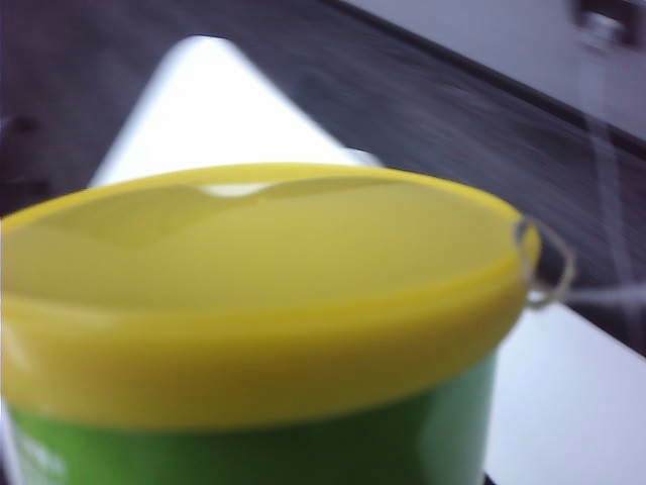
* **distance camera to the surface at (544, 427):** 23.4cm
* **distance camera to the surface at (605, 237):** 83.7cm
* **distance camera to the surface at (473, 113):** 102.2cm
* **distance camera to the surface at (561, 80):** 78.5cm
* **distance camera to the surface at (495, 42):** 83.7cm
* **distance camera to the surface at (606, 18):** 57.0cm
